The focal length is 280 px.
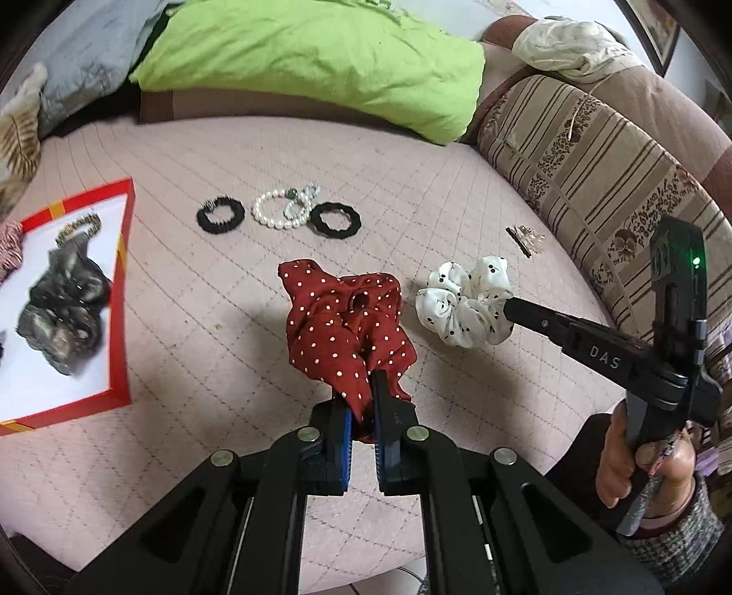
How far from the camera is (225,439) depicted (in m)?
0.156

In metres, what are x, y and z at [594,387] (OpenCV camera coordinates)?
(0.322, 0.112, 0.284)

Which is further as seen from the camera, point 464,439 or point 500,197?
point 500,197

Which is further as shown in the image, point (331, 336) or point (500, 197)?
point (500, 197)

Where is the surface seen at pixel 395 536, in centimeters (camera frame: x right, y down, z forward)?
(2.3, 16.2, 15.0)

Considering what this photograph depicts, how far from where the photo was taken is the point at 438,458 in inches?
2.64

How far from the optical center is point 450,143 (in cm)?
62.7

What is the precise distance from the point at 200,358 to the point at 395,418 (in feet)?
0.529

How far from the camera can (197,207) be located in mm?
265

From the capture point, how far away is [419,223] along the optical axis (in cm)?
35.7

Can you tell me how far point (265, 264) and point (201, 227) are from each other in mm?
88

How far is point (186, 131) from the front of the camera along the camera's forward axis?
0.360m

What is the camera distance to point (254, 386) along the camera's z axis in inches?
7.23

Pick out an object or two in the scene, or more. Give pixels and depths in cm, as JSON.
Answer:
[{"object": "bed", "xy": [228, 150], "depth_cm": 34.4}]

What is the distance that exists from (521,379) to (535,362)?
0.122 ft

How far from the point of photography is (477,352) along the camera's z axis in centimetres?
25.9

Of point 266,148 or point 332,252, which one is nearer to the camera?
point 332,252

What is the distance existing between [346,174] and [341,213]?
0.314ft
